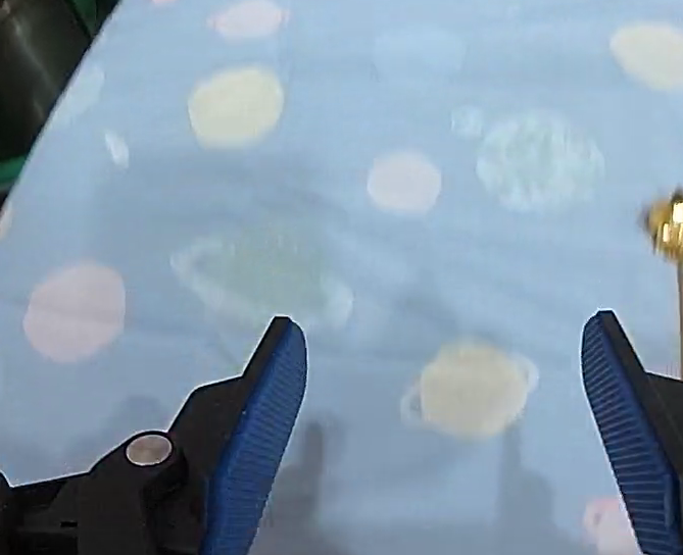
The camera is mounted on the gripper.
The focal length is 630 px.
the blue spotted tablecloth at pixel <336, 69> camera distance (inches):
11
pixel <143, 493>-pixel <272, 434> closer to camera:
pixel <143, 493>
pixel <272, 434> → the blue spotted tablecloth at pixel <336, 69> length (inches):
9
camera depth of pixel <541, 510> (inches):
7
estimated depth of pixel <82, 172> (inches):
11
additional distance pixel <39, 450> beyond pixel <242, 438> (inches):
5
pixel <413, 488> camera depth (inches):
8
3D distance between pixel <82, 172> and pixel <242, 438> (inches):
9
